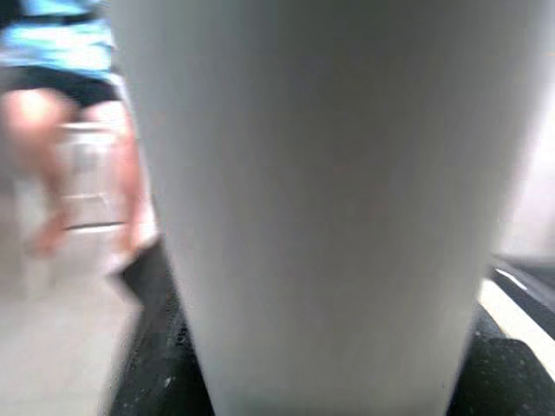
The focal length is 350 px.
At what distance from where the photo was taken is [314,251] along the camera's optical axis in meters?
0.055

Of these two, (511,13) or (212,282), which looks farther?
(212,282)

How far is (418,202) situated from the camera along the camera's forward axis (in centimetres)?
5.1

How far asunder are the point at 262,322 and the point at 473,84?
52mm

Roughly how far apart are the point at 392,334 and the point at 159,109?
58 millimetres

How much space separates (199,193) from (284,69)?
3.1 centimetres

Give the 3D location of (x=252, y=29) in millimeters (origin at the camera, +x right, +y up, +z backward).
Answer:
(-3, 21, -41)

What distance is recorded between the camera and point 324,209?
2.11 inches

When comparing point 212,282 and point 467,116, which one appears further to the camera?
point 212,282

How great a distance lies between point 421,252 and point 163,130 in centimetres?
5.0

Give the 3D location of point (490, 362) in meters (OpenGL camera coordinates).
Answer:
(0.037, -0.027, -0.061)

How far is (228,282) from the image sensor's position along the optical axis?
67 mm

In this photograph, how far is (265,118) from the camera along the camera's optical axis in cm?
4.5

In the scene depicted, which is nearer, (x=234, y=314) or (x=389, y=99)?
(x=389, y=99)

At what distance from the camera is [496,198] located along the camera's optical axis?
5.6 cm

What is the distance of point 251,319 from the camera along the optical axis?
68mm

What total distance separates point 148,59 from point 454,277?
65 mm

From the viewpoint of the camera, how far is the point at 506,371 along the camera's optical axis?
0.194 ft

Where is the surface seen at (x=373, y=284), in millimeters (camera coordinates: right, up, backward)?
(16, -13, -57)

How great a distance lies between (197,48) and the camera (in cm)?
4.6
